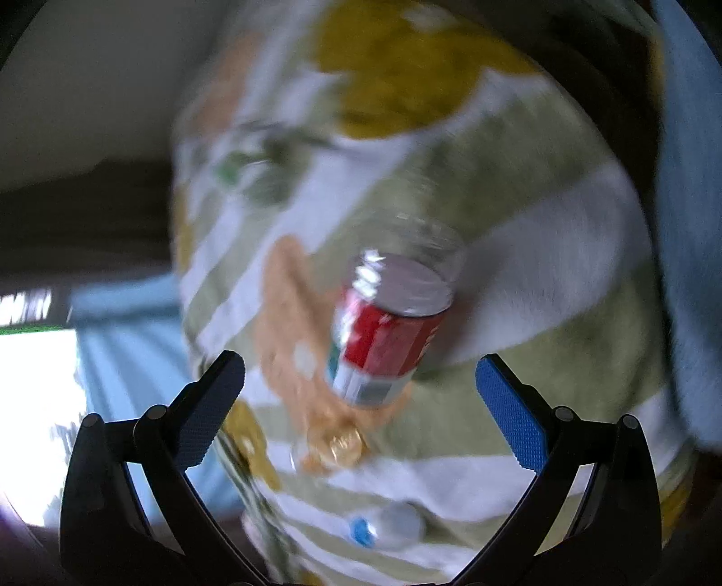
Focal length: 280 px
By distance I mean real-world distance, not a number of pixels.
Operator: If I drew a straight line from the spot at (426, 119) to the spot at (157, 197), how long would it be? Reply in plain English.
Robot: Just about 115.1 centimeters.
Operator: how far away is the spot at (318, 194) from the spot at (367, 226)
Reply in plain English.
Robot: I'd say 7.4 centimeters.
Operator: The spot at (157, 197) is how far from the camera? Reply in plain English.
Robot: Its depth is about 87.6 centimeters.
Operator: I want to know how far the spot at (318, 194) is from the camera. Reply in plain English.
Robot: Estimated at 25.9 centimeters.
